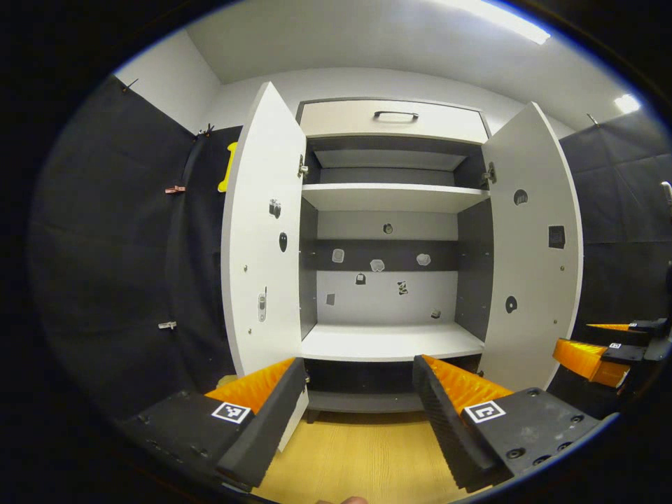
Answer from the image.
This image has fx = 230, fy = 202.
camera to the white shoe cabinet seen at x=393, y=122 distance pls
~0.454 m
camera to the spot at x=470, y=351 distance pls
~0.410 m
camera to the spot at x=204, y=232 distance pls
~0.826 m
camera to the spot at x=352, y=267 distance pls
~0.622 m
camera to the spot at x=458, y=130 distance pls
~0.434 m
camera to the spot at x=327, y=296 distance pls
~0.624 m
